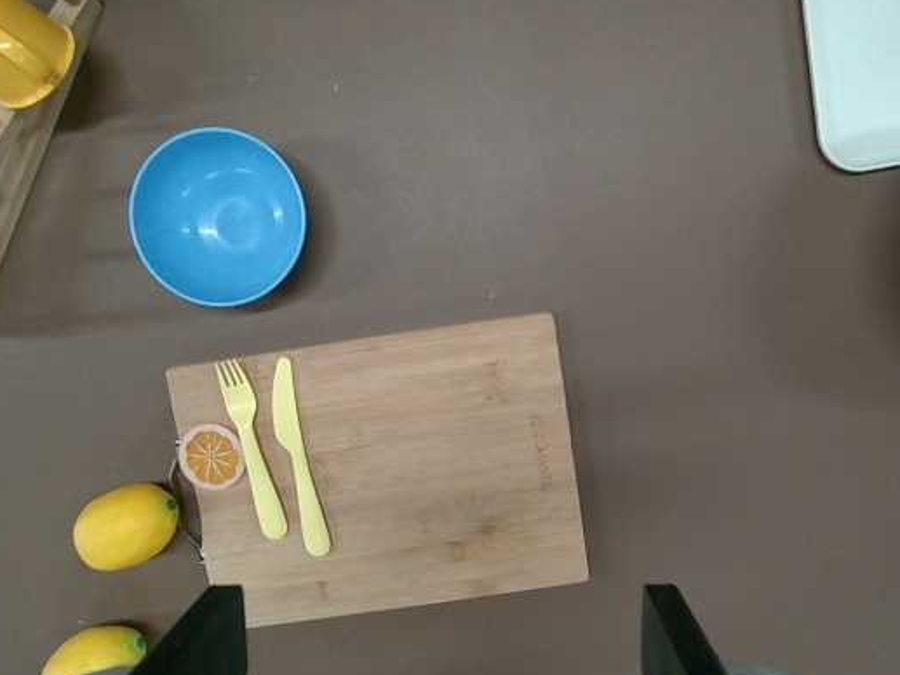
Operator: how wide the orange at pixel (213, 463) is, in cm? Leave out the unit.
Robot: 5.4
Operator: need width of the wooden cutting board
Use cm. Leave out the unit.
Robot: 32.2
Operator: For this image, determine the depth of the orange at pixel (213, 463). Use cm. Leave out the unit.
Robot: 57.0
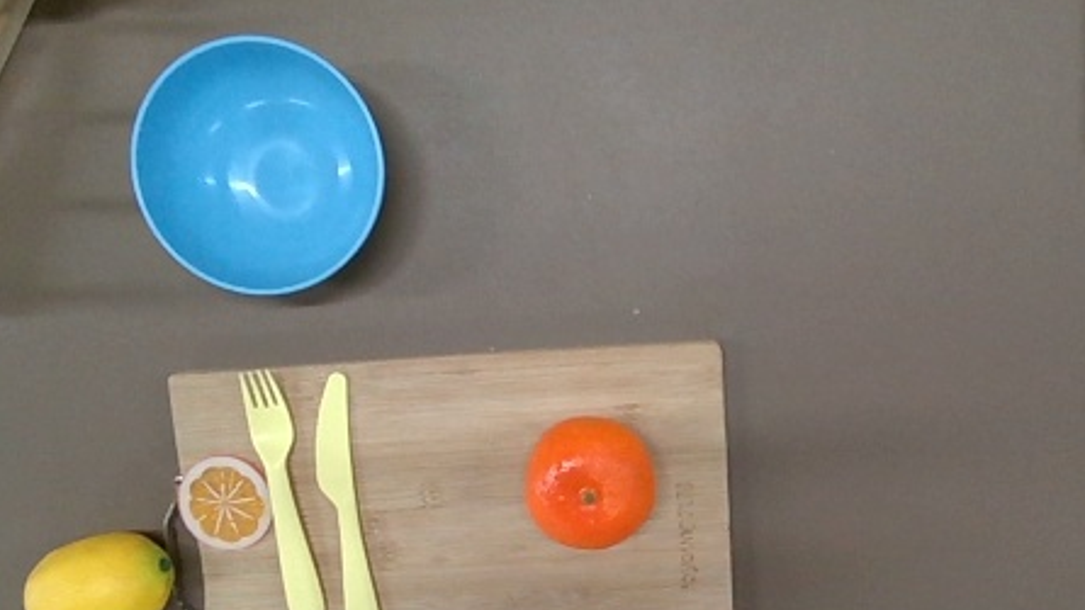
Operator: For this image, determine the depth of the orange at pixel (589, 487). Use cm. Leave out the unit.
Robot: 51.2
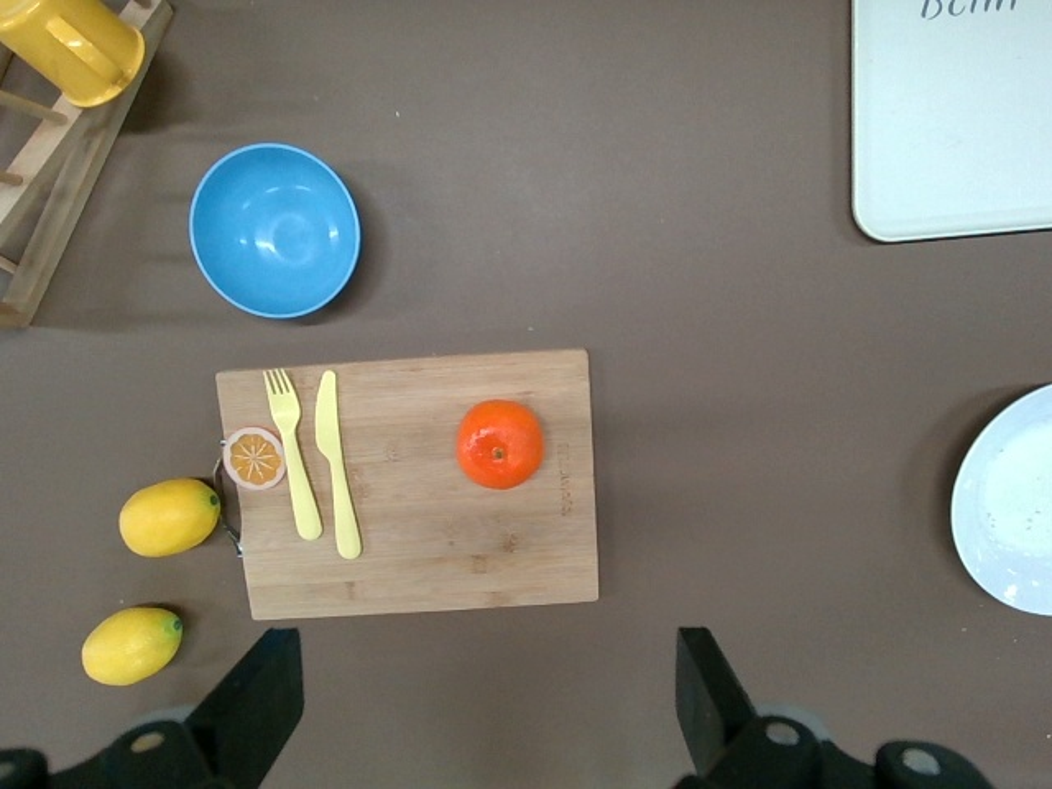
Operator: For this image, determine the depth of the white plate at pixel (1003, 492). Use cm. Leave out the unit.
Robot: 59.1
